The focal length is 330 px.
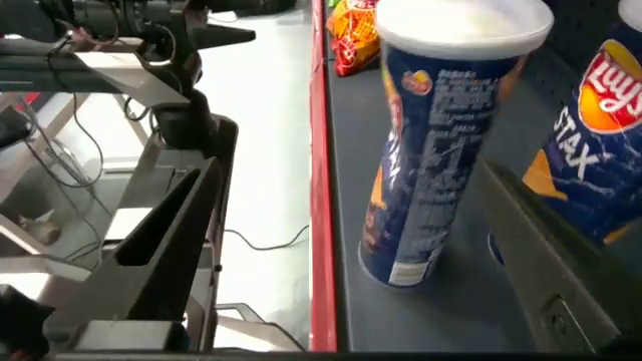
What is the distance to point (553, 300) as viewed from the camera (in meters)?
0.080

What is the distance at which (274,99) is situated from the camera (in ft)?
6.597

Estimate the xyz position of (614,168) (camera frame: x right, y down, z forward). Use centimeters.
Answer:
(15.7, -0.7, 17.2)

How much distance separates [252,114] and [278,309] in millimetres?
1179

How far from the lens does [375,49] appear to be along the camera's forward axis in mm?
496

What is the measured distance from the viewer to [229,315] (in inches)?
39.50

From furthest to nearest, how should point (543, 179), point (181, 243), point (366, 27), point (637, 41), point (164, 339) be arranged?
point (366, 27) > point (543, 179) > point (637, 41) > point (181, 243) > point (164, 339)

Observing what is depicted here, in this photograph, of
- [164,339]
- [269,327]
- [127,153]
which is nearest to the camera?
[164,339]

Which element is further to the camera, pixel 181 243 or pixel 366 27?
pixel 366 27

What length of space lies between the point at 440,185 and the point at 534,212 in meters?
0.079

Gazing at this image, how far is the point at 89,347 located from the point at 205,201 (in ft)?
0.185

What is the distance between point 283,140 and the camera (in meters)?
1.753

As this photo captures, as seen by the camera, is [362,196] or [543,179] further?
[362,196]

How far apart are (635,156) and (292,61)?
227.8 cm

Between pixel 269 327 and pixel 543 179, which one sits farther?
pixel 269 327

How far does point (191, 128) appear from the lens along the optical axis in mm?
503

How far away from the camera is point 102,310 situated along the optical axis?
0.068 m

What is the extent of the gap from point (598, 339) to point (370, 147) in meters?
0.343

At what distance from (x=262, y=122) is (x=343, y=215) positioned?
1628 millimetres

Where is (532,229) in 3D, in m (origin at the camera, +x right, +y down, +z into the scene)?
(0.058, 0.013, 0.088)

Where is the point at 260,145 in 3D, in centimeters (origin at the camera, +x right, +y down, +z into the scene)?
(-31.3, -19.0, 176.2)

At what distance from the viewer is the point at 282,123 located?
6.063 ft

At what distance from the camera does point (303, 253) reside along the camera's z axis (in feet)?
4.304
